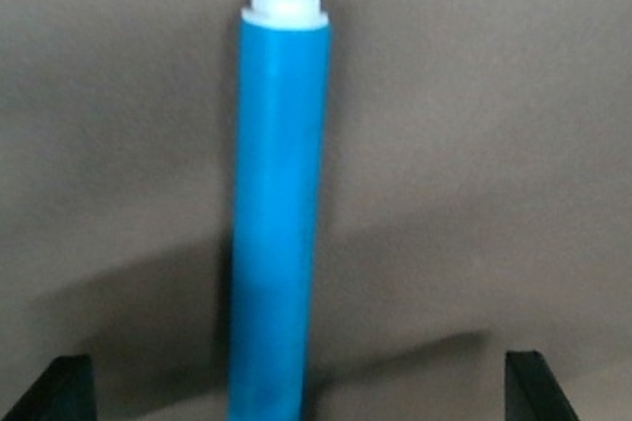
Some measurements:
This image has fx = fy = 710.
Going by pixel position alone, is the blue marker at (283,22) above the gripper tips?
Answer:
Yes.
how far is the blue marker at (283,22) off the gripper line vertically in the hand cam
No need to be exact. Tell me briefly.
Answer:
Around 8 cm up, I think.
